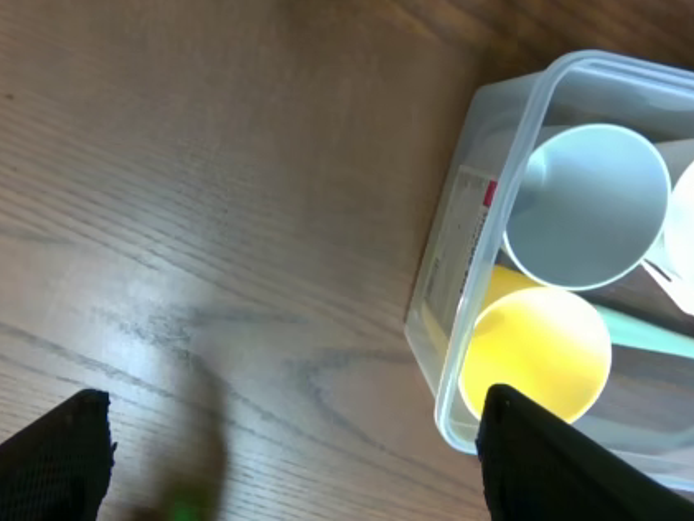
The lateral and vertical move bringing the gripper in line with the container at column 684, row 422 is 282 mm to the right and 218 mm down.
